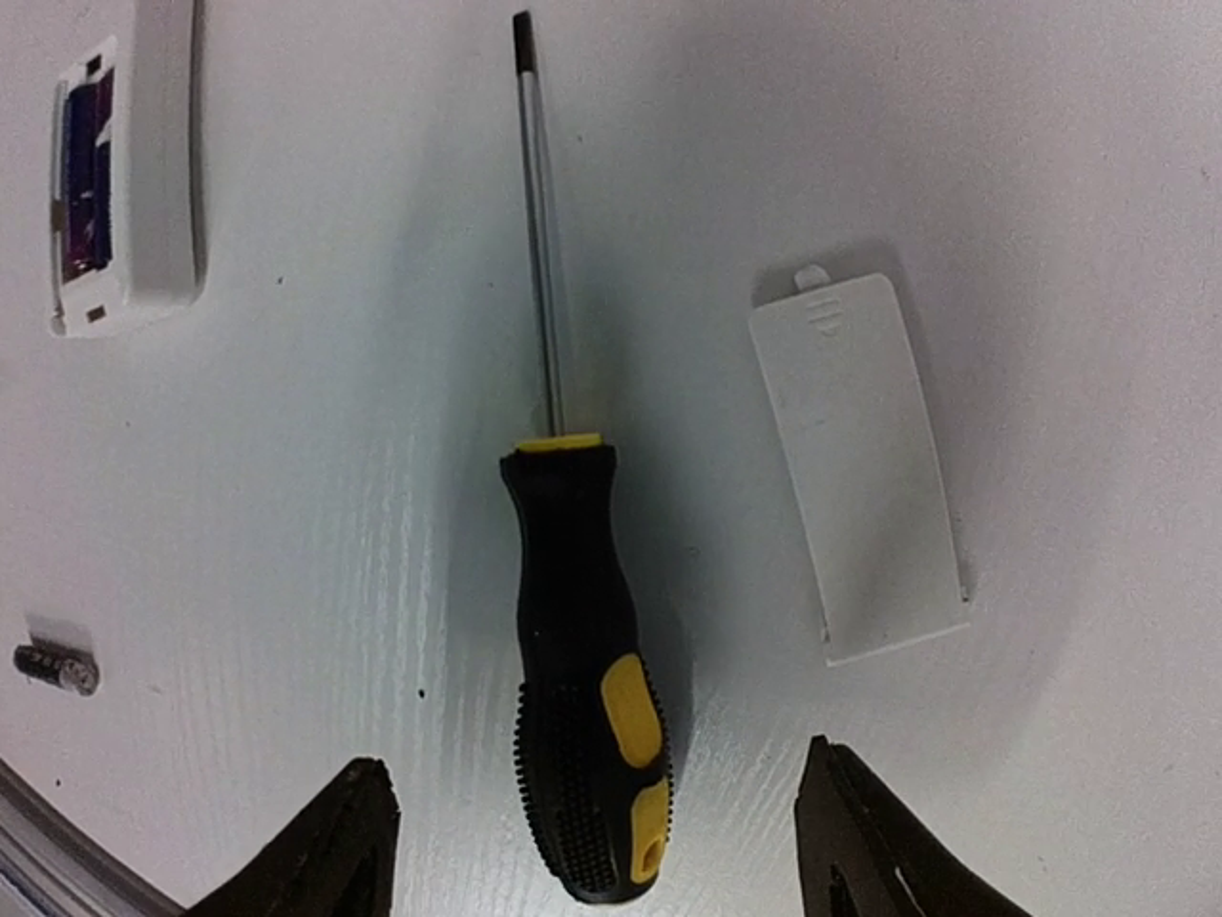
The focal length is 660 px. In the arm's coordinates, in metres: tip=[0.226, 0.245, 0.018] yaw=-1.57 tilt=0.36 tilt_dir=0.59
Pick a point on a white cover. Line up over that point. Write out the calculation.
White cover: pixel (860, 470)
Where the gripper would land: (593, 794)
Offset right in the picture ≈ 0.040 m
Offset up in the picture ≈ 0.048 m
Picture right, in the arm's axes = (cos(yaw), sin(yaw)) = (cos(-1.57), sin(-1.57)) = (0.001, -1.000)
Picture up, in the arm's axes = (-sin(yaw), cos(yaw)) = (1.000, 0.001)
Move = offset right * picture right + offset up * picture up = 0.040 * (0.001, -1.000) + 0.048 * (1.000, 0.001) = (0.048, -0.040) m
New position = tip + move = (0.226, 0.245) + (0.048, -0.040) = (0.274, 0.205) m
Length of the move = sqrt(0.048^2 + (-0.040)^2) = 0.062 m
Lined up before the move (within 0.02 m)? 0.062 >= 0.02, so no
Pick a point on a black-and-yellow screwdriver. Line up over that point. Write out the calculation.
Black-and-yellow screwdriver: pixel (573, 671)
Where the gripper would land: (593, 794)
Offset right in the picture ≈ -0.004 m
Offset up in the picture ≈ 0.020 m
Picture right, in the arm's axes = (cos(yaw), sin(yaw)) = (cos(-1.57), sin(-1.57)) = (0.001, -1.000)
Picture up, in the arm's axes = (-sin(yaw), cos(yaw)) = (1.000, 0.001)
Move = offset right * picture right + offset up * picture up = -0.004 * (0.001, -1.000) + 0.020 * (1.000, 0.001) = (0.020, 0.004) m
New position = tip + move = (0.226, 0.245) + (0.020, 0.004) = (0.246, 0.249) m
Length of the move = sqrt(0.020^2 + 0.004^2) = 0.02040 m
Lined up before the move (within 0.02 m)? 0.02040 >= 0.02, so no
